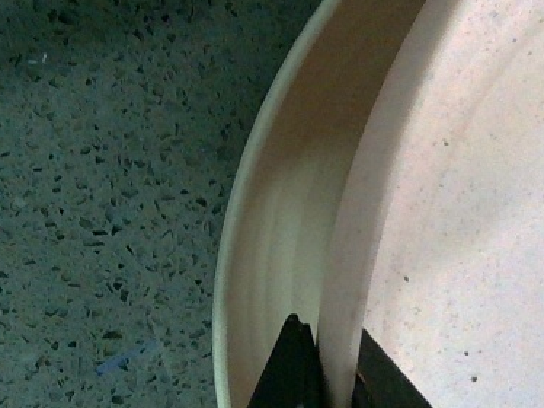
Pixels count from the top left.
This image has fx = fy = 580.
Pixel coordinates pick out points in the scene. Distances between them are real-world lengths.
Between point [501, 153] and point [210, 6], how far is it? Roughly is fine. Answer: 7 cm.
Compute the depth of point [143, 128] in camera coordinates. Roughly is fine. Answer: 13 cm.
From where this photo was taken, how far away is point [501, 153]? Roughly is fine. Answer: 13 cm.
closer to camera: point [221, 61] or point [378, 136]? Answer: Point [378, 136].
From where this photo was taken, how far away is point [210, 6]? Roughly is fine. Answer: 14 cm.
